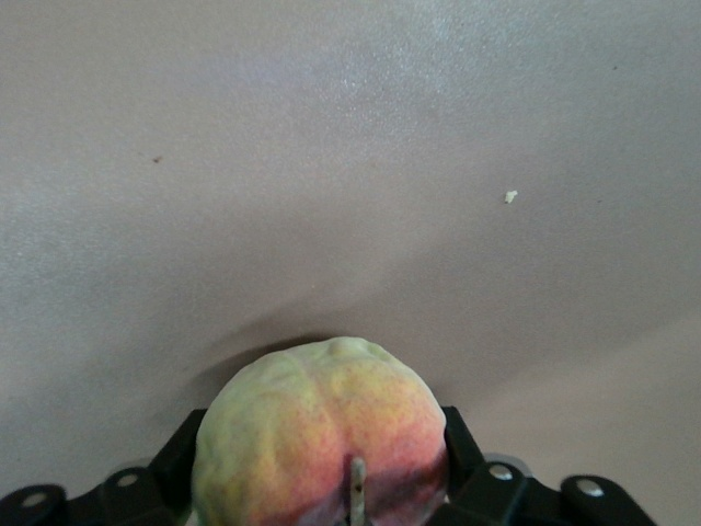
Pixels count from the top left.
Q: Give me the depth of pixel 671,230. A rough figure will do. Spell it out.
A: eighteen centimetres
Q: is pixel 23,294 further away than 7 centimetres from cam
A: yep
Q: In this picture, how far from the camera is the peach located at 324,433? A rough figure will do. Spell it out.
A: eleven centimetres
Q: Can you tell how far pixel 479,308 is from the camera? A rough figure will do. Spell it out.
A: seventeen centimetres
Q: Please compute the straight-line distance between pixel 565,122 and the peach located at 324,433. A rough figure will do. Spell it out.
A: fourteen centimetres
Q: hey which is further back, pixel 283,507 or pixel 239,346
A: pixel 239,346
Q: Give the depth of pixel 565,122 relative to the camera. A rough figure will do. Spell it out.
A: sixteen centimetres
